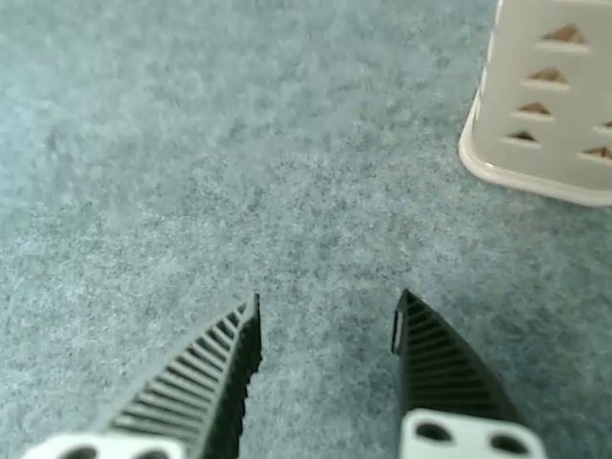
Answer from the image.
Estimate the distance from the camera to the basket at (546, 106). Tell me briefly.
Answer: The depth is 0.123 metres.
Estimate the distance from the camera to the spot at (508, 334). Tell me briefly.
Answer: The depth is 0.143 metres.
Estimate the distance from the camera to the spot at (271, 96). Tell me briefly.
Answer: The depth is 0.190 metres.
